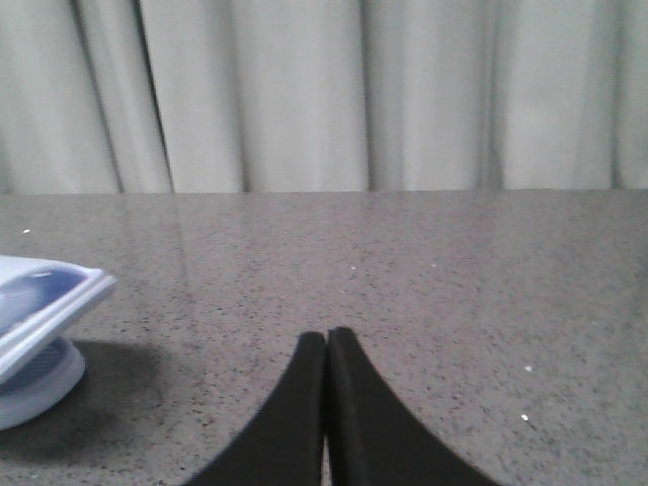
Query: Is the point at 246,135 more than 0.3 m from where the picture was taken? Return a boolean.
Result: True
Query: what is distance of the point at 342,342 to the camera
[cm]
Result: 10.4
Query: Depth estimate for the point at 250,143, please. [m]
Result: 0.656
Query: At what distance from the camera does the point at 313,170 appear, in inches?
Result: 25.3
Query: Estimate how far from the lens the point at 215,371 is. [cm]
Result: 33.5
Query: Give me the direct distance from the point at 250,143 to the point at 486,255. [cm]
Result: 34.5
